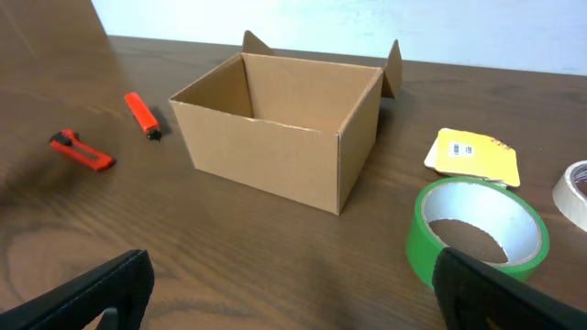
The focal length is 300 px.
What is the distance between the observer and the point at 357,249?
0.266 meters

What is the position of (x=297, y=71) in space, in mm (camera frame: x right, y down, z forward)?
(9, -116, 374)

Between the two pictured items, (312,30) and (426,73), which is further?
(312,30)

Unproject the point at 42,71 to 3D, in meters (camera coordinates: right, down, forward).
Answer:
(-0.594, -0.219, 0.705)

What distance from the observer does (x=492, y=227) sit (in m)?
0.259

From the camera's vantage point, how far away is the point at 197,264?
270 millimetres

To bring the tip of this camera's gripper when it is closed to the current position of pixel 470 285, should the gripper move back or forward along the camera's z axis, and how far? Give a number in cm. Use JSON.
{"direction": "back", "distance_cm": 2.0}

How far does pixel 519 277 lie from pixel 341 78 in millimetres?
251

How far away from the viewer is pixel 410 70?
0.532 metres

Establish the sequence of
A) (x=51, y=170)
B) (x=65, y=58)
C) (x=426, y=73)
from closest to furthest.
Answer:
(x=51, y=170)
(x=426, y=73)
(x=65, y=58)

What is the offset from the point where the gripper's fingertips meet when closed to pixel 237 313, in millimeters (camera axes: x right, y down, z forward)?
(-42, 83, 139)

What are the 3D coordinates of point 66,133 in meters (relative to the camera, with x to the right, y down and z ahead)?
(-0.344, -0.046, 0.452)

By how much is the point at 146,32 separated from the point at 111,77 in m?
0.271

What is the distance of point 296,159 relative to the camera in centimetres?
27.5

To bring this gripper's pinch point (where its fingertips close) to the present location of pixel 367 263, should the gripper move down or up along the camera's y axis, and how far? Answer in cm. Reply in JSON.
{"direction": "down", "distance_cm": 5.1}

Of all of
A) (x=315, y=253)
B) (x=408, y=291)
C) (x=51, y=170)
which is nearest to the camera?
(x=408, y=291)

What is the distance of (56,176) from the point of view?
389 mm

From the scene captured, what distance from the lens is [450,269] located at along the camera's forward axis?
0.085 m

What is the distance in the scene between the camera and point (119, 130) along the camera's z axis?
0.464m

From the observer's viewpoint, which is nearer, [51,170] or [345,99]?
[345,99]

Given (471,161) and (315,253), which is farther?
(471,161)

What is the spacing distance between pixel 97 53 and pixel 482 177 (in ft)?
2.964

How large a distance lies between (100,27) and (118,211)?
2.751ft

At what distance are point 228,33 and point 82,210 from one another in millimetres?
533

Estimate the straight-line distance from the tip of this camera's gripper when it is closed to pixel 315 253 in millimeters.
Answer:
181

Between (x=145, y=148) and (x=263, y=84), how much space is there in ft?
0.622

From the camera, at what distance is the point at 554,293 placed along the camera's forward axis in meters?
0.222
